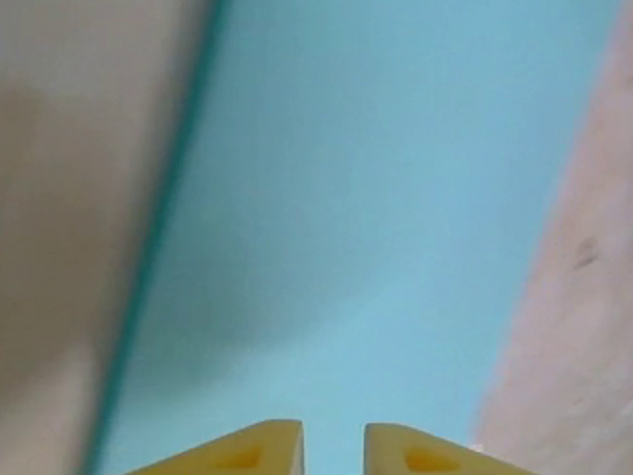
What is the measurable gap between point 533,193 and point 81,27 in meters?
0.105

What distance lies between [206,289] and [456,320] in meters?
0.066

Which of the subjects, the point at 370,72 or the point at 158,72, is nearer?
the point at 158,72

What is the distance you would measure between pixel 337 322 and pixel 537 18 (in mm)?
66

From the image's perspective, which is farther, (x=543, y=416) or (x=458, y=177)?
(x=543, y=416)

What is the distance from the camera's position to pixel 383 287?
0.137 metres

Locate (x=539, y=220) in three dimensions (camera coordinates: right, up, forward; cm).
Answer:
(4.9, 0.4, 16.5)

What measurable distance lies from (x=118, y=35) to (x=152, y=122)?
0.039 ft

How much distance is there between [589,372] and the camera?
0.703 ft

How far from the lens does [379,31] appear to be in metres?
0.112

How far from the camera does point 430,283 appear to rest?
0.146 meters

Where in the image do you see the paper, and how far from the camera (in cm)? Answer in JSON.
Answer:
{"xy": [439, 60], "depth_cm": 12.3}

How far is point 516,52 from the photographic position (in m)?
0.136

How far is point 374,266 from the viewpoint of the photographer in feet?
0.438

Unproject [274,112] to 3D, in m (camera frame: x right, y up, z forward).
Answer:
(-0.006, 0.018, 0.106)

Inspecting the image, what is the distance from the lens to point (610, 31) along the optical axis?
155 mm

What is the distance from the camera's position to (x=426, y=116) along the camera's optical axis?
0.127m
